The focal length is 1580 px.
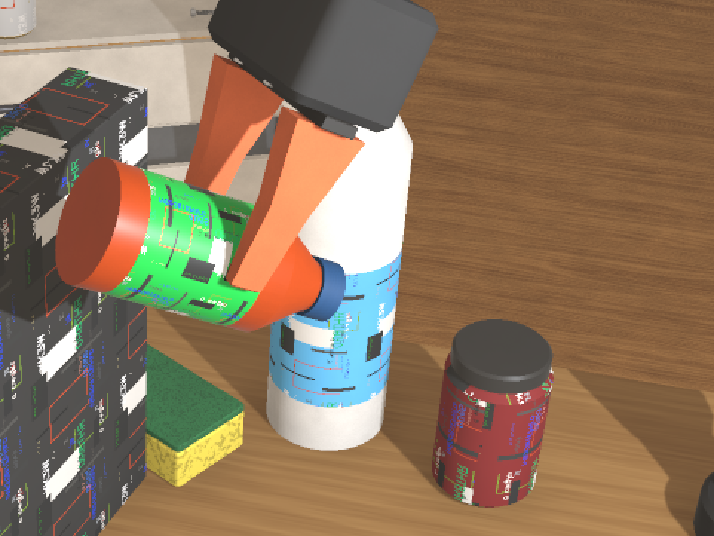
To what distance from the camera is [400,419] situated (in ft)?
3.89

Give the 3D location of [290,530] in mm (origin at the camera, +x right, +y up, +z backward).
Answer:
(-45, -178, -1078)

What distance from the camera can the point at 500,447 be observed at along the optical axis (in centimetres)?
107.3

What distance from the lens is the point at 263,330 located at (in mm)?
1265

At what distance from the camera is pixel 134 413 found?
1060mm

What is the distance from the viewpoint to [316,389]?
44.04 inches

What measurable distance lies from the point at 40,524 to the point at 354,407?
0.26 metres

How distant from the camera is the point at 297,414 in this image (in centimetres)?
113.7

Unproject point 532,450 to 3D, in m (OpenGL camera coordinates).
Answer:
(0.120, -0.125, -1.090)

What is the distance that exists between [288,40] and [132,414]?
44.3 cm

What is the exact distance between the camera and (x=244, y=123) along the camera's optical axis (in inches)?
29.78

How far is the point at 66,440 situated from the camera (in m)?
0.97

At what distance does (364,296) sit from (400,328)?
152.4 cm
